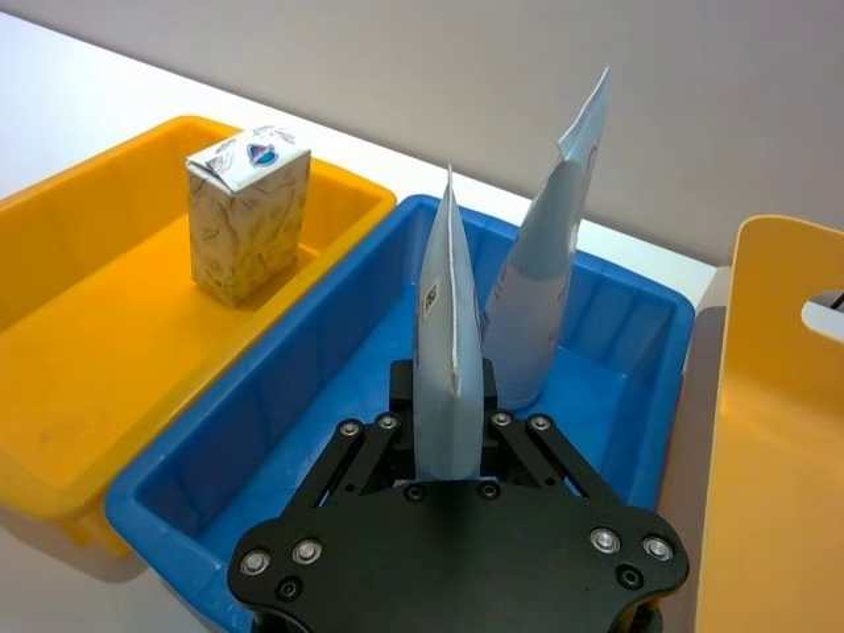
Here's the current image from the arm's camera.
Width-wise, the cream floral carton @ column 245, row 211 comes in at 6 cm.
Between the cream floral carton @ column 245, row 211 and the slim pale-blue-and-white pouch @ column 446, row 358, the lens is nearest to the slim pale-blue-and-white pouch.
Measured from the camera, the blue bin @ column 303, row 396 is 26 cm away.
